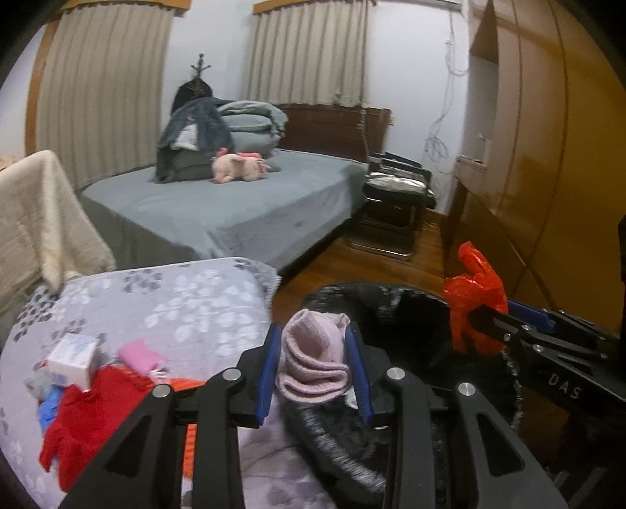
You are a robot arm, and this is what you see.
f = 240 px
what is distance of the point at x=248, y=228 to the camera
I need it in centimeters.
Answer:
Approximately 80.1 centimeters.
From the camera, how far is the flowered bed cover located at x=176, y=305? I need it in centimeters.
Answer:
Approximately 32.7 centimeters.
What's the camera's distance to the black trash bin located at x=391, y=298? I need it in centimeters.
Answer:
Approximately 36.7 centimeters.
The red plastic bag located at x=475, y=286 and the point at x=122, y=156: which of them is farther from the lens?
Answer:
The point at x=122, y=156.
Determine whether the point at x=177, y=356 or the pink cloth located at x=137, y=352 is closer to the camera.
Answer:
The pink cloth located at x=137, y=352.
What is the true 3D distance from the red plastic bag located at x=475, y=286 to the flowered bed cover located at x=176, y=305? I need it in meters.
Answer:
Approximately 0.375 meters.
